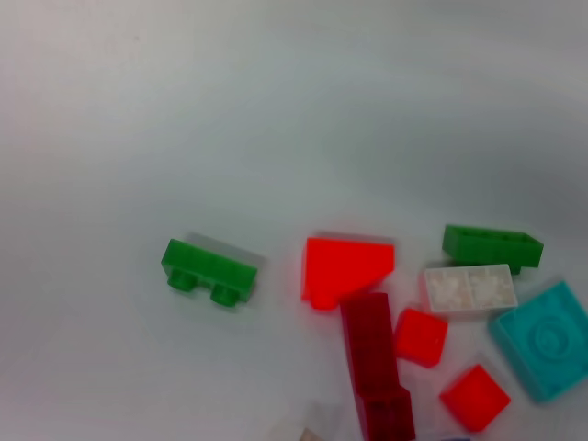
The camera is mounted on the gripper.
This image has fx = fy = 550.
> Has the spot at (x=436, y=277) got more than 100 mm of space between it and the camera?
yep
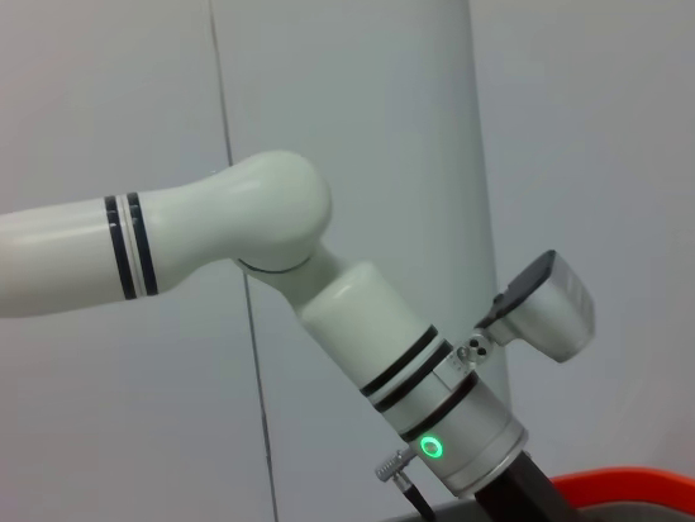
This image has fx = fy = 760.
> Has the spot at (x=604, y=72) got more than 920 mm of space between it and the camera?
nope
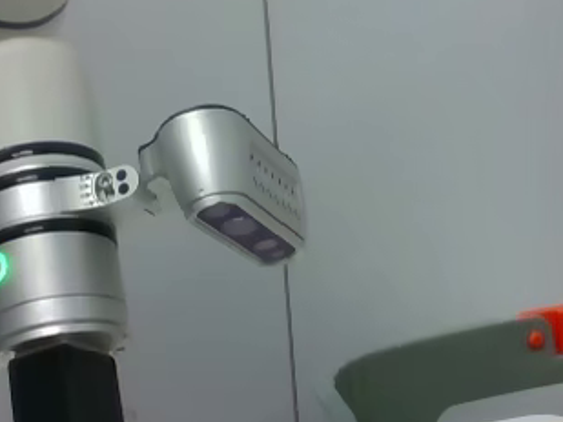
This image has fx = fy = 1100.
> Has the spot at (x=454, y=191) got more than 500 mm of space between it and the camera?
yep
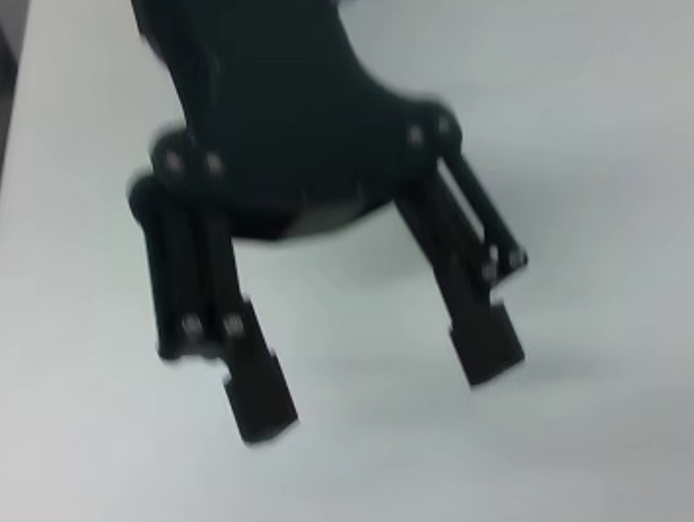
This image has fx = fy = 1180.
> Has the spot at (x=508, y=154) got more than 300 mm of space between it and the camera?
yep
